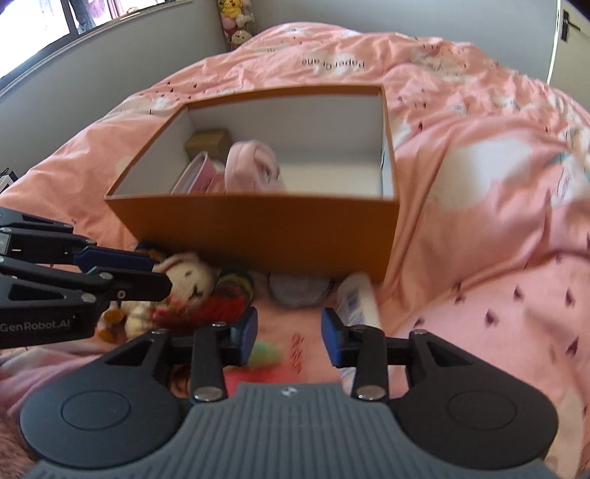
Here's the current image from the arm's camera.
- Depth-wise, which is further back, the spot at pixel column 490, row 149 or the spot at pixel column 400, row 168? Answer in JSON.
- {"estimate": "spot at pixel column 400, row 168"}
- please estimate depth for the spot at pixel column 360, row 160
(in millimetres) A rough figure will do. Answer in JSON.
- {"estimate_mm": 387}
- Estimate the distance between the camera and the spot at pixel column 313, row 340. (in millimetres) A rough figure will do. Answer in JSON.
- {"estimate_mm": 246}
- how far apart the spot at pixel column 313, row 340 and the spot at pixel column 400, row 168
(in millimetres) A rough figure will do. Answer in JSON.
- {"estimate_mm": 266}
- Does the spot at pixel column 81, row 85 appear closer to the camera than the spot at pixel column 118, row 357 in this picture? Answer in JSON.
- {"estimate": false}
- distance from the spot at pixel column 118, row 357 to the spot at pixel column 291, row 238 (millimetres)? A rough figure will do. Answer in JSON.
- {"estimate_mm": 188}
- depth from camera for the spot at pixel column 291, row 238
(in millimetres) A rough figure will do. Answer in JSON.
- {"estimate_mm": 243}
